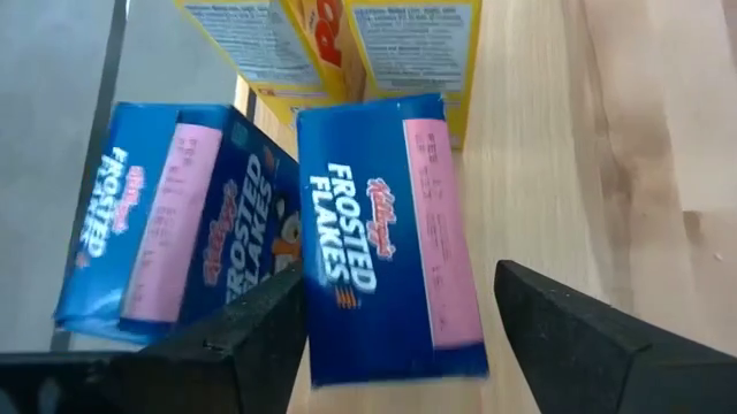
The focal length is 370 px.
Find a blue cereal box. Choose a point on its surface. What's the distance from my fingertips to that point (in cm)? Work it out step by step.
Where the fingertips would meet: at (406, 275), depth: about 11.0 cm
Blue cereal box: at (389, 236), depth: about 8.8 cm
Forward = object depth - fingertip depth = 8.8 - 11.0 = -2.2 cm
Right of the fingertips: about -0.6 cm
Down from the fingertips: about -1.3 cm
Straight-line distance = sqrt(forward^2 + right^2 + down^2) = sqrt((-2.2)^2 + (-0.6)^2 + (-1.3)^2) = 2.6 cm
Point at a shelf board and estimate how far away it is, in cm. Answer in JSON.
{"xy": [553, 138], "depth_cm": 20.9}
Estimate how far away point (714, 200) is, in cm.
22.7
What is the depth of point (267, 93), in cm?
18.3
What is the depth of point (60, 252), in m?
1.29
